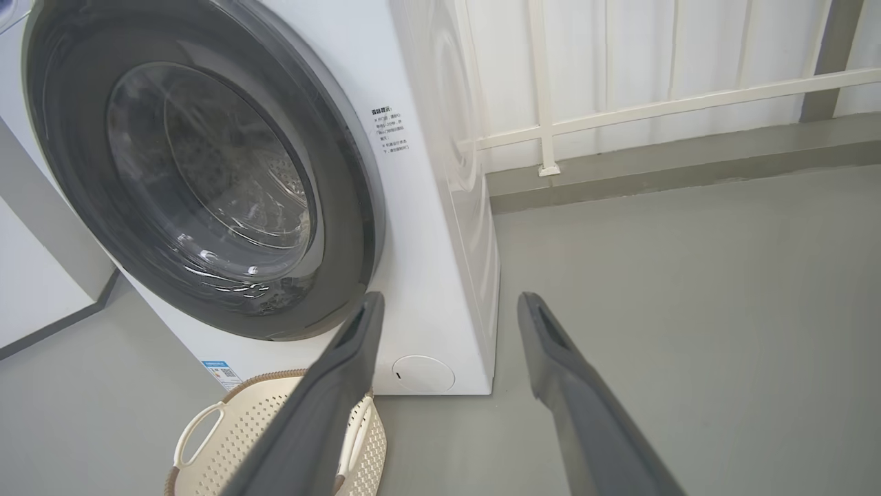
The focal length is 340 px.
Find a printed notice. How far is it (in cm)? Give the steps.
Pixel: (387, 118)
Edge pixels: (384, 107), (395, 152)
Size in pixels = √((395 − 384)² + (152 − 107)²) = 46 px
Actual size ≈ 4.6 cm
Depth = focal length × actual size ÷ size in pixels = 340 × 4.6 ÷ 46 = 34.0 cm
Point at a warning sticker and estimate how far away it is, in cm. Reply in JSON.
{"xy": [218, 369], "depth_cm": 67.6}
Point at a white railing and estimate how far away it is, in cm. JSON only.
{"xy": [631, 114], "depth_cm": 106.5}
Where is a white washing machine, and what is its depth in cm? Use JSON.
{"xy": [313, 159], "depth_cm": 34.6}
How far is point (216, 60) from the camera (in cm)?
31.9
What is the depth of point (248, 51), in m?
0.297
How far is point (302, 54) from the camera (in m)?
0.307
